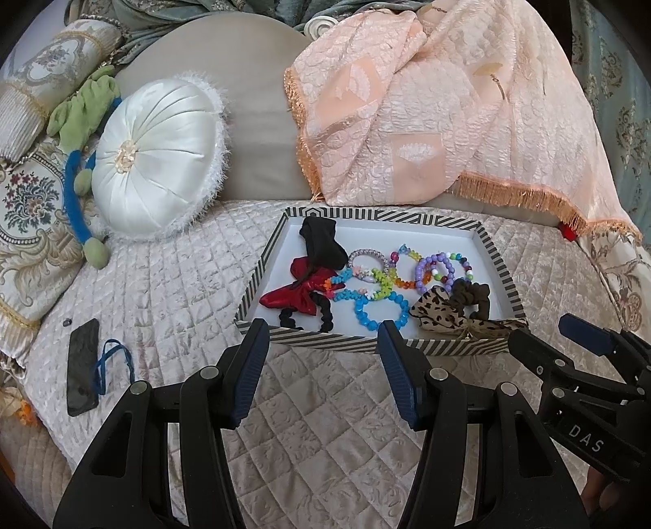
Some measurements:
Input: What's the camera's distance to the peach fringed cloth near (427, 102)?
Output: 35.5 cm
Input: How far would I have to move to get from the black scrunchie near (322, 240) to the surface at (494, 398) in a straight line?
Output: 28.0 cm
Input: Give me the range from the camera to the red bow near (293, 295).
Output: 27.6 cm
Input: Along the viewing direction, how far away is the leopard bow near (438, 311)?
Output: 23.7 cm
Input: In terms of depth, which comes first from the camera: the black scrunchie near (322, 240) or the quilt near (326, 427)?
Output: The quilt
